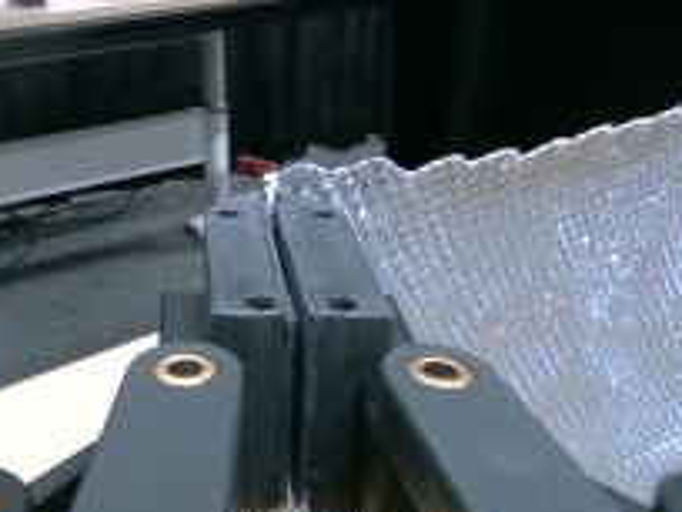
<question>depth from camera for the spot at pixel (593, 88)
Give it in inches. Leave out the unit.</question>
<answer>56.5</answer>
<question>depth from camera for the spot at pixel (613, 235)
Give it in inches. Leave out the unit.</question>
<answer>7.1</answer>
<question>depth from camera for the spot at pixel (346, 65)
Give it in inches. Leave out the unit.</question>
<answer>98.7</answer>
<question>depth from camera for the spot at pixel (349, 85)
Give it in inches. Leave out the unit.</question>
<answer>100.3</answer>
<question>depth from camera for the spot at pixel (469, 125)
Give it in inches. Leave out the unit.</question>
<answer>60.5</answer>
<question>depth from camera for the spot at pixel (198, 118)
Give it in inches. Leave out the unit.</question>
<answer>71.5</answer>
